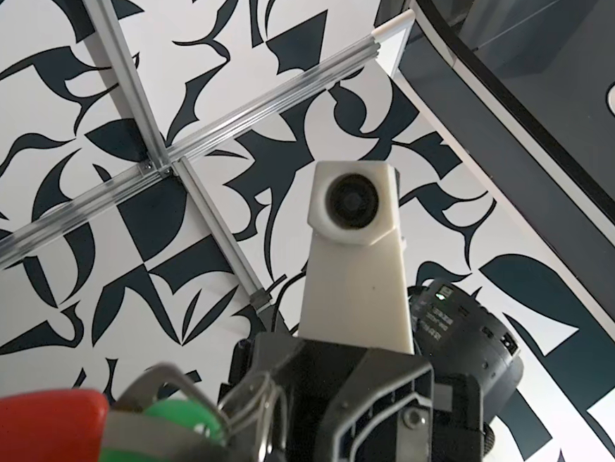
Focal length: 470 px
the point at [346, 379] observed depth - 0.161m.
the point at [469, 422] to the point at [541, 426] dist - 0.738m.
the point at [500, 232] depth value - 0.935m.
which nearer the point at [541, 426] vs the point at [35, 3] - The point at [35, 3].
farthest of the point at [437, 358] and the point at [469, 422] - The point at [437, 358].
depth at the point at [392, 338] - 0.191m.
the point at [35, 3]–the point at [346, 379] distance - 0.581m.
